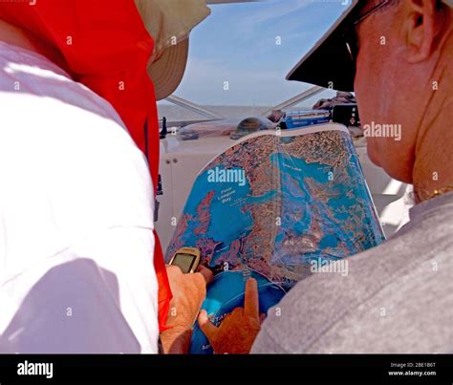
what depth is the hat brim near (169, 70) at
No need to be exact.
about 4 ft
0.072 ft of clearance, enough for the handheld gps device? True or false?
false
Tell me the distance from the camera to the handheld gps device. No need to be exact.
about 5 ft
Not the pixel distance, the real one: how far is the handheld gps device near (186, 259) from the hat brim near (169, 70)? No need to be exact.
about 1 ft
